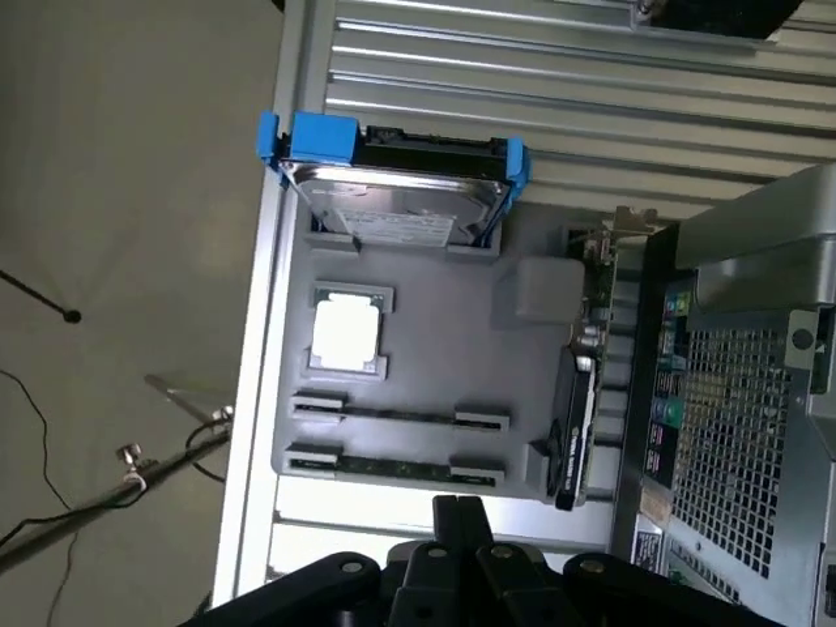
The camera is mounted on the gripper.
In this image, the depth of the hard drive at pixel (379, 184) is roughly 22 centimeters.
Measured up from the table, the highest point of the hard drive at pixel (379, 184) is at 17 centimeters.
